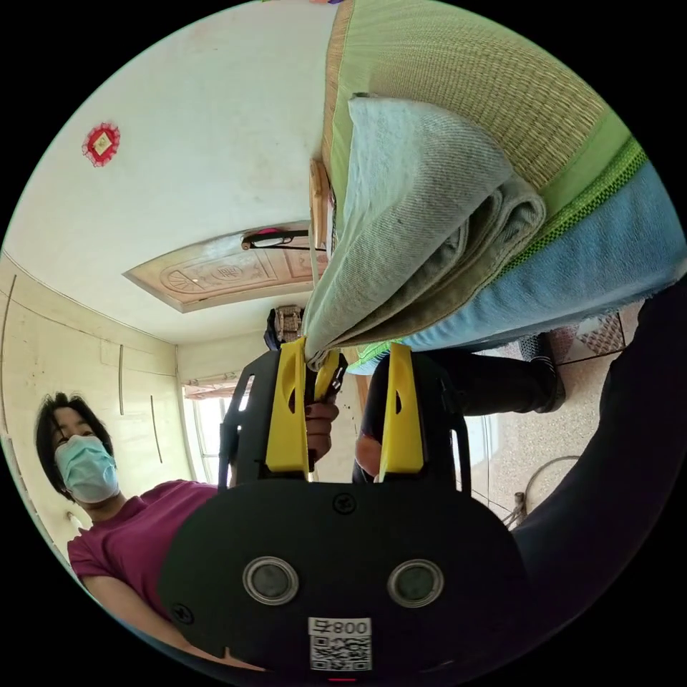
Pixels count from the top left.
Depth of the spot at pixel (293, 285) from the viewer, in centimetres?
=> Around 229.8 centimetres.
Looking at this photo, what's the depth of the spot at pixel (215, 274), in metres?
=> I'd say 1.648 metres.
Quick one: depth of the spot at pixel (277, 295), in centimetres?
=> The depth is 228.9 centimetres.
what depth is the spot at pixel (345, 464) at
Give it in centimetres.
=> That's 308.6 centimetres.
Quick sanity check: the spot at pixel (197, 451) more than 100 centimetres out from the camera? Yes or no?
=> Yes.
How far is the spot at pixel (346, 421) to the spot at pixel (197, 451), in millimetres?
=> About 3140 millimetres apart.
